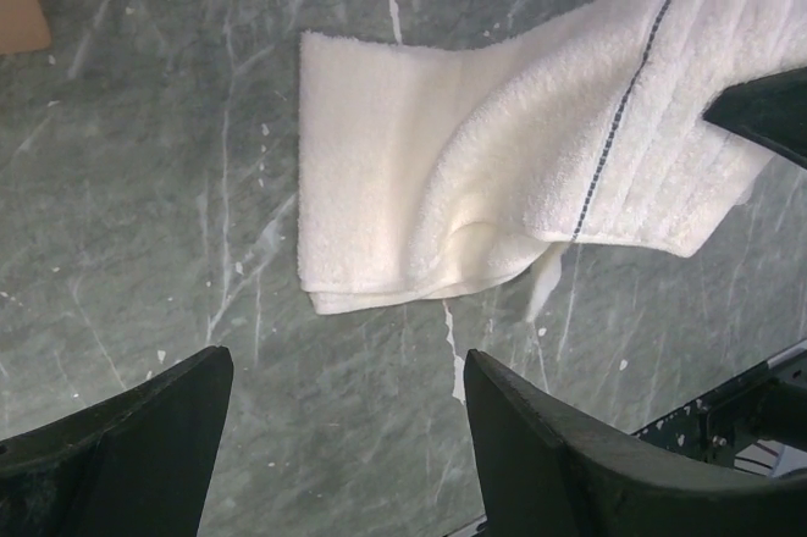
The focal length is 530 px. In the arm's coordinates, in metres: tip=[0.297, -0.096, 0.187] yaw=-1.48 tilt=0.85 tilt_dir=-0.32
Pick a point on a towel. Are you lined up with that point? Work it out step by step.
Towel: at (492, 153)
Spot straight below the gripper: (229, 289)
Error right in the picture ≈ 0.117 m
Error up in the picture ≈ 0.076 m
Picture right, in the arm's axes = (cos(yaw), sin(yaw)) = (cos(-1.48), sin(-1.48)) = (0.091, -0.996)
Picture up, in the arm's axes = (-sin(yaw), cos(yaw)) = (0.996, 0.091)
Move = error right × picture right + error up × picture up = 0.117 × (0.091, -0.996) + 0.076 × (0.996, 0.091) = (0.086, -0.110) m
Target = tip + move = (0.297, -0.096) + (0.086, -0.110) = (0.383, -0.206) m
Length of the move = √(0.086² + (-0.110)²) = 0.140 m
Lined up (within 0.02 m)? 0.140 ≥ 0.02, so no
